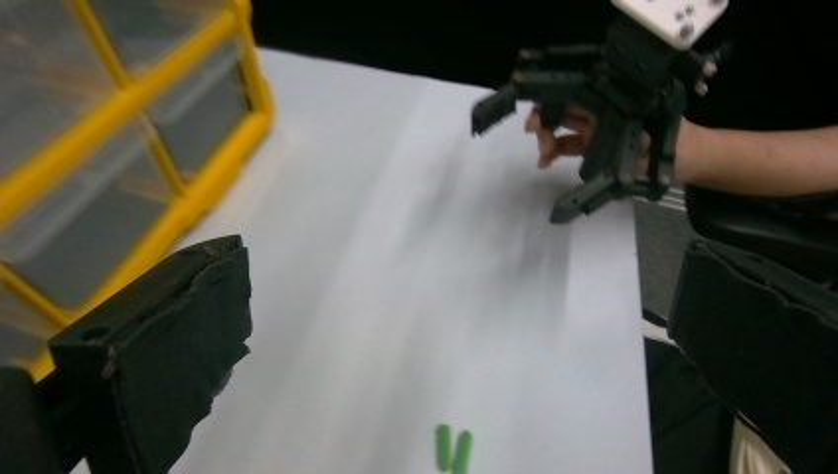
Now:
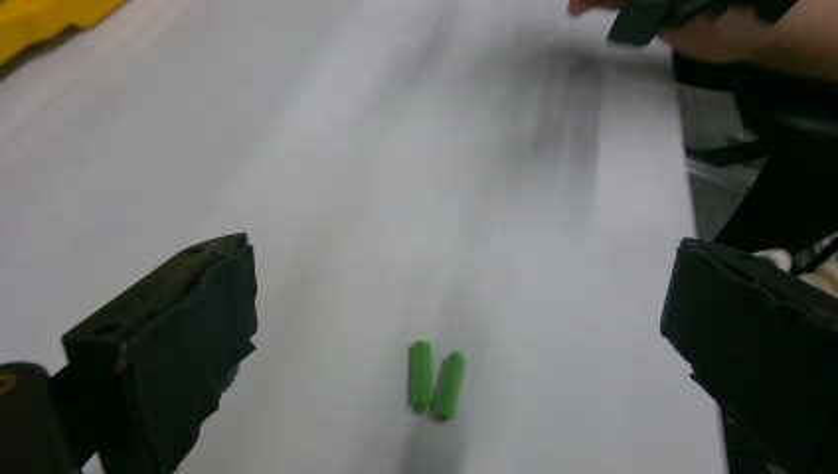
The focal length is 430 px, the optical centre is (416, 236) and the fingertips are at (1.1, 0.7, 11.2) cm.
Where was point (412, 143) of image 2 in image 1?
[431, 269]
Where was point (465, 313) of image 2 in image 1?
[464, 391]
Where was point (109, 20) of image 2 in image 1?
[226, 201]
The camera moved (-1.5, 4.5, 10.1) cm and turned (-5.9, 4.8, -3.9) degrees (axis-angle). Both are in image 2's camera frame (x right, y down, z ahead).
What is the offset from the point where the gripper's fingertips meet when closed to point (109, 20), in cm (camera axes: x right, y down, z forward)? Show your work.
Match in image 1: (226, 201)
Lens distortion: small
Without the rotation = (226, 201) rotated by (5.9, -4.8, 3.9) degrees = (182, 138)
Disparity in y = 138 - 20 = 118 px
Pixels from centre = 138 - 236 = -98 px
Depth = (focal length * move down - pixels from centre * move ahead) / disparity = (430 * 4.5 - (-98) * 10.1) / 118 = (1935 - (-989.8)) / 118 = 2924.8 / 118 = 24.8 cm
Right of the camera: about -18.0 cm
Down from the camera: about -12.6 cm
Offset = (right, down, depth) - fingertips = (-18.0, -12.6, 24.8) - (1.1, 0.7, 11.2) = (-19.1, -13.3, 13.6) cm
Between the fingers? no
